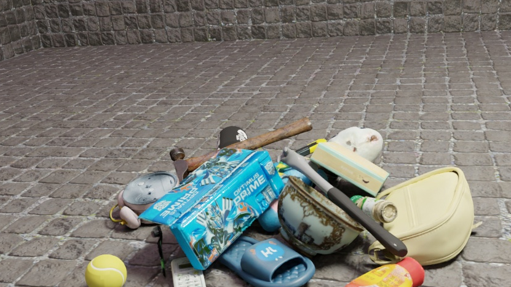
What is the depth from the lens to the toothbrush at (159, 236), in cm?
103.5
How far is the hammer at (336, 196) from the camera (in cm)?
95.5
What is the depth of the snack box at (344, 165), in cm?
113.3
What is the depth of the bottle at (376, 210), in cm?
98.3
